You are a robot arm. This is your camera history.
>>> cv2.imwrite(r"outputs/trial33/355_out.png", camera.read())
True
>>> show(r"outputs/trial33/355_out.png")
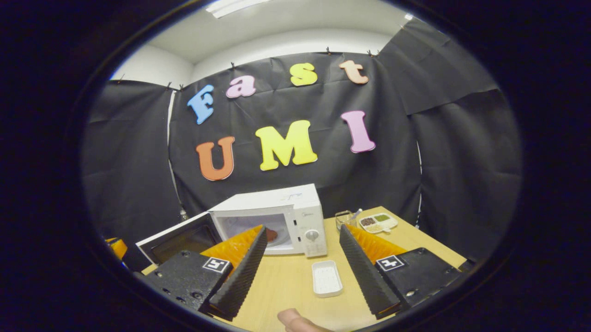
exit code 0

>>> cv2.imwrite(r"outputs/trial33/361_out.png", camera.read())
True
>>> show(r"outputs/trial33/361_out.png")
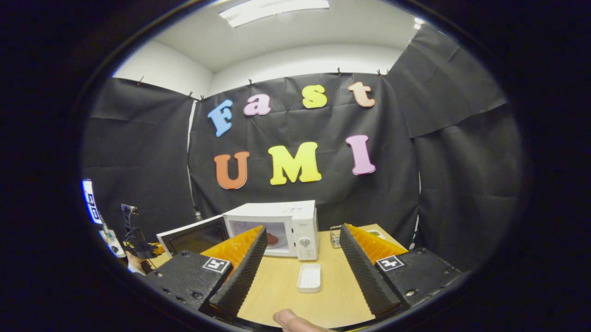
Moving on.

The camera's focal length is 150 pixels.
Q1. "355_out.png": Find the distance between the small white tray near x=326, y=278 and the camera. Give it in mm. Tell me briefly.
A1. About 302 mm from the camera.

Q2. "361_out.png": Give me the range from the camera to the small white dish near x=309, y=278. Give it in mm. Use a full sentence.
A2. The camera is 367 mm from the small white dish near x=309, y=278.

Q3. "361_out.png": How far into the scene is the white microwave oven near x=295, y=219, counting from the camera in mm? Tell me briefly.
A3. The depth is 527 mm.

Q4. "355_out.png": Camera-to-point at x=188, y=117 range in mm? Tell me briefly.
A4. Looks like 783 mm.

